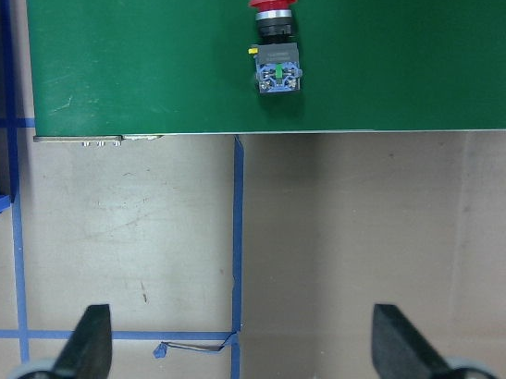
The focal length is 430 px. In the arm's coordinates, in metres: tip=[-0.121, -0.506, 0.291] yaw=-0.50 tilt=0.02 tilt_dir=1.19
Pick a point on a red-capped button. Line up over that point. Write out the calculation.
Red-capped button: at (268, 2)
Going straight down, the gripper lands at: (227, 187)
Offset right in the picture ≈ 0.035 m
Offset up in the picture ≈ 0.171 m
Picture right, in the arm's axes = (cos(yaw), sin(yaw)) = (cos(-0.50), sin(-0.50)) = (0.878, -0.479)
Picture up, in the arm's axes = (-sin(yaw), cos(yaw)) = (0.479, 0.878)
Move = offset right · picture right + offset up · picture up = 0.035 · (0.878, -0.479) + 0.171 · (0.479, 0.878) = (0.113, 0.133) m
Goal = tip + move = (-0.121, -0.506) + (0.113, 0.133) = (-0.008, -0.373) m
Length of the move = √(0.113² + 0.133²) = 0.175 m
Already lined up (within 0.02 m)? 0.175 ≥ 0.02, so no
